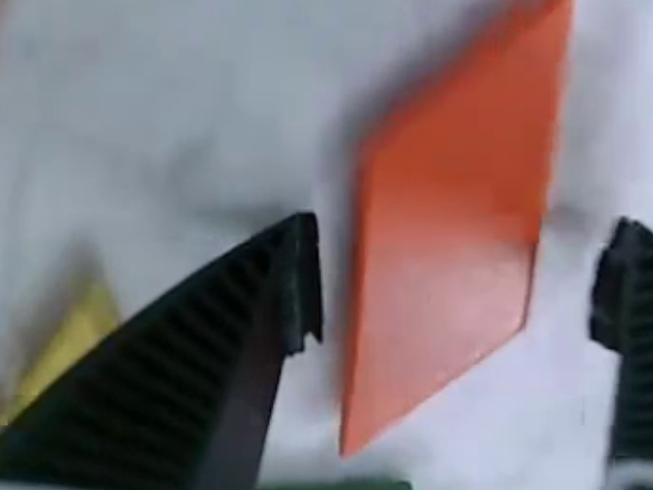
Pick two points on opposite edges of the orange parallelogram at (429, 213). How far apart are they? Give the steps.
Actual size ≈ 2.6 cm
Edge pixels: (353, 203), (539, 229)
Size in the image = sqrt((539 - 353)^2 + (229 - 203)^2) = 188 px
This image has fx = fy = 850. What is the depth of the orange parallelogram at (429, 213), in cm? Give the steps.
Distance from the camera = focal length * actual size / size in the image = 850 * 2.6 / 188 = 11.8 cm
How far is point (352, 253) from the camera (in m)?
0.124
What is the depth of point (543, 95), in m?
0.111
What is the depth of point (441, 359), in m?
0.125
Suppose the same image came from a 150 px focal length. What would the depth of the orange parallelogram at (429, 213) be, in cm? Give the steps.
Distance from the camera = focal length * actual size / size in the image = 150 * 2.6 / 188 = 2.1 cm
